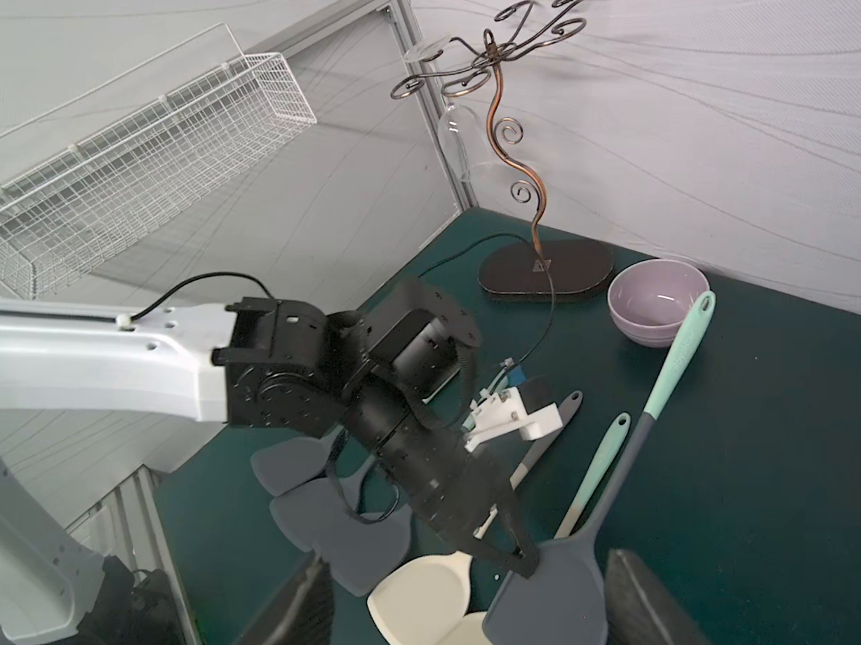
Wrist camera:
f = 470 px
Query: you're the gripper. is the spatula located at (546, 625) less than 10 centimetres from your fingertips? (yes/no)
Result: no
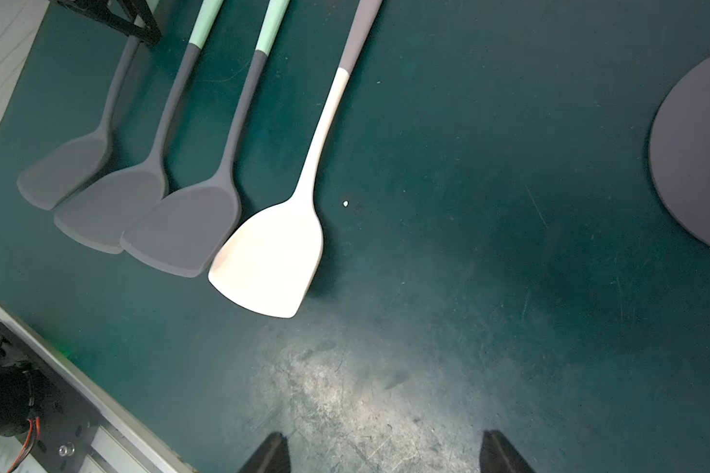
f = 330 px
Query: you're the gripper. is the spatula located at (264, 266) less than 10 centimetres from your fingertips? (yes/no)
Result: no
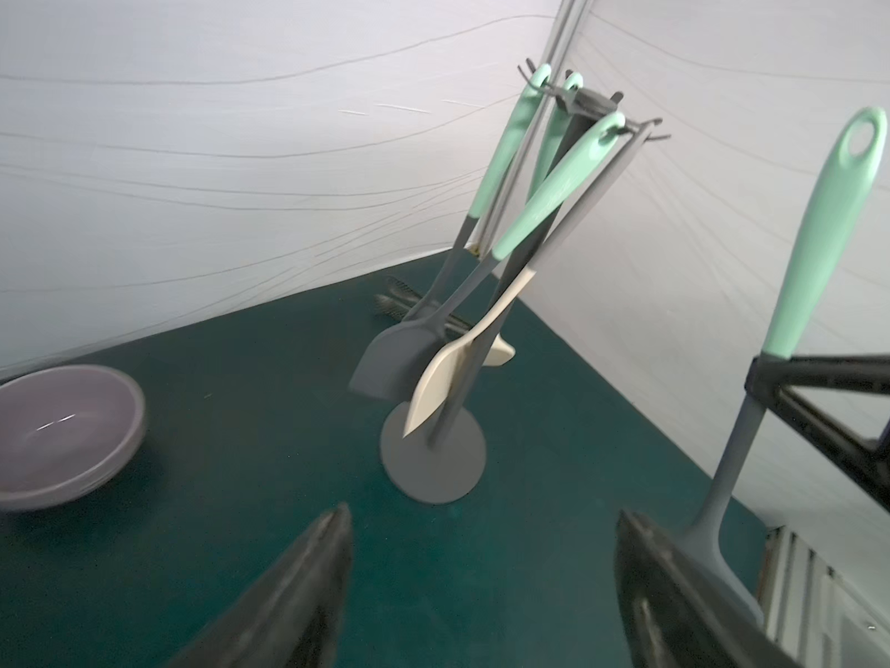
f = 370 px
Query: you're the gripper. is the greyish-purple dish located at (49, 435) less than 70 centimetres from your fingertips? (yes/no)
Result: yes
